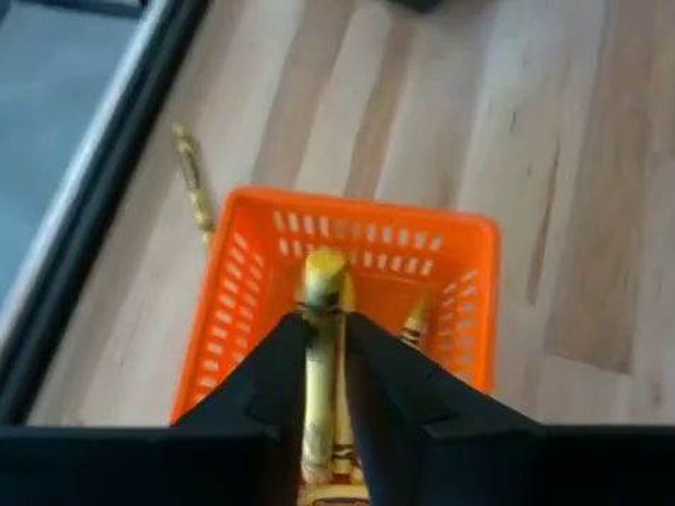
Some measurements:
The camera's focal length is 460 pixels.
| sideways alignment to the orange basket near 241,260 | Left: 3 cm |
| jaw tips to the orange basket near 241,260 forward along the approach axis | 11 cm |
